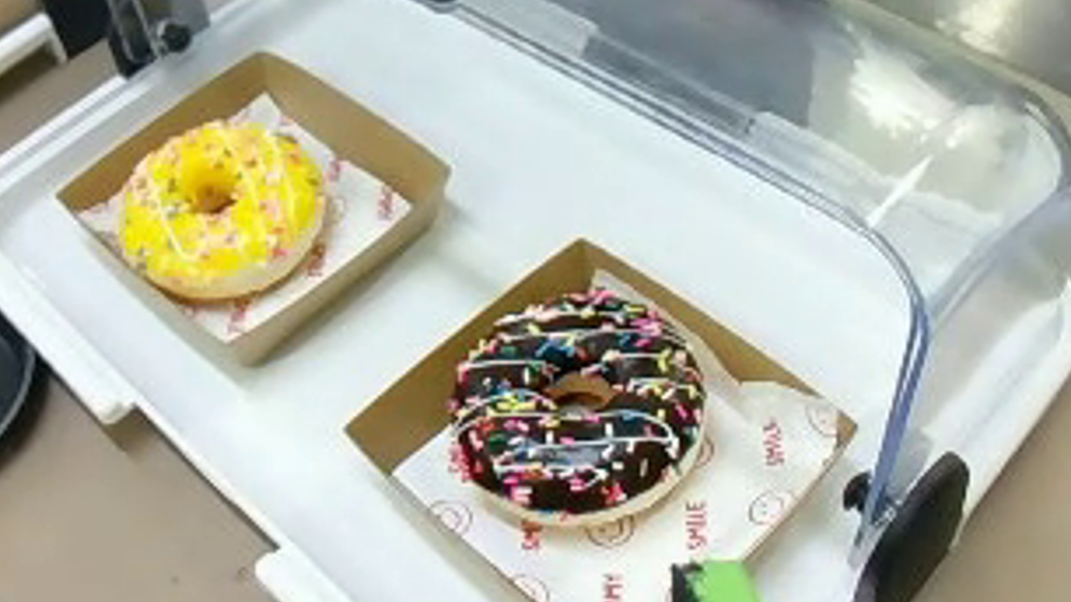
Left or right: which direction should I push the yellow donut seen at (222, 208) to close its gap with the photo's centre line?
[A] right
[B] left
A
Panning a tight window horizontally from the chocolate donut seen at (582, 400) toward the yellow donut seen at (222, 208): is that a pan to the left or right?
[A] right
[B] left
B
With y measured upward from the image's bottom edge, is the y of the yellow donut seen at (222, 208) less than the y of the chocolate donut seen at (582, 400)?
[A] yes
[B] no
B
